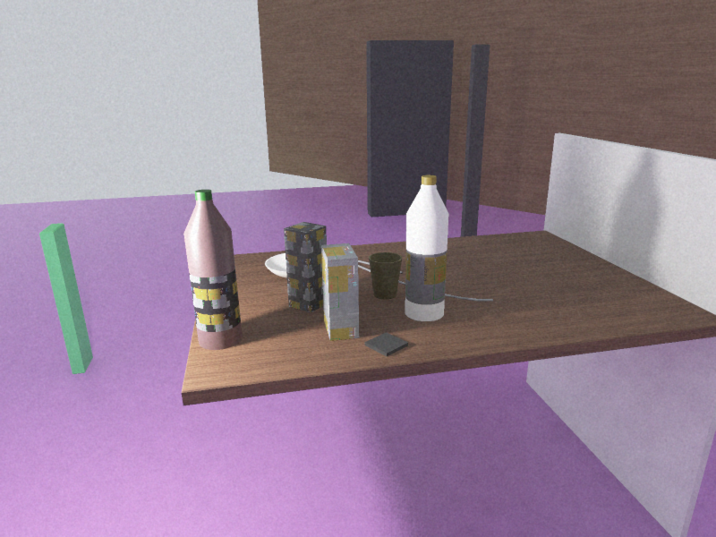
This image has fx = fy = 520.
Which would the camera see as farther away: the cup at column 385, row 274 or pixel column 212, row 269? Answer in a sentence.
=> That's the cup at column 385, row 274.
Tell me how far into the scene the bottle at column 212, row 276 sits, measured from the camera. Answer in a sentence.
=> I'd estimate 97.6 centimetres.
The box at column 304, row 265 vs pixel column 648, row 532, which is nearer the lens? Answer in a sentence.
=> The closer one is the box at column 304, row 265.
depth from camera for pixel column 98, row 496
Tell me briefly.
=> Maybe 148.9 centimetres.
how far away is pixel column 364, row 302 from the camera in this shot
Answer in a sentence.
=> That's 123.9 centimetres.
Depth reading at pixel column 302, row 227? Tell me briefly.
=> Close to 115.6 centimetres.
